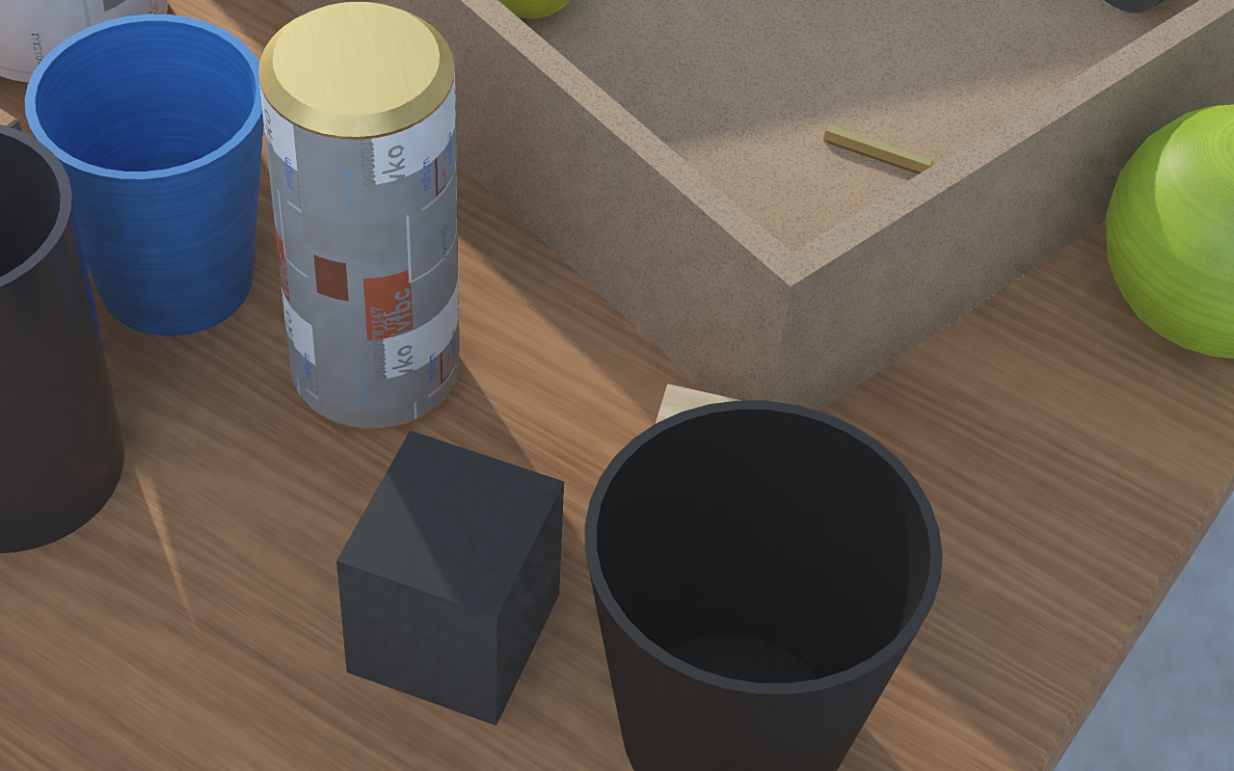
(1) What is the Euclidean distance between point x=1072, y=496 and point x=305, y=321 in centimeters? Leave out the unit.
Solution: 24.0
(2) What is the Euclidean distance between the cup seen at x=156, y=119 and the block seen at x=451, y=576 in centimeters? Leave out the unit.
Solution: 20.7
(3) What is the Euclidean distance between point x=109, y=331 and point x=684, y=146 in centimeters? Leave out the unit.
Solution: 20.6
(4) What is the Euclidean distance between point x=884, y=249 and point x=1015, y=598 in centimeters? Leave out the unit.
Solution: 11.1
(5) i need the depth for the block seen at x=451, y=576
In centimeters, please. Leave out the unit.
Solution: 59.6
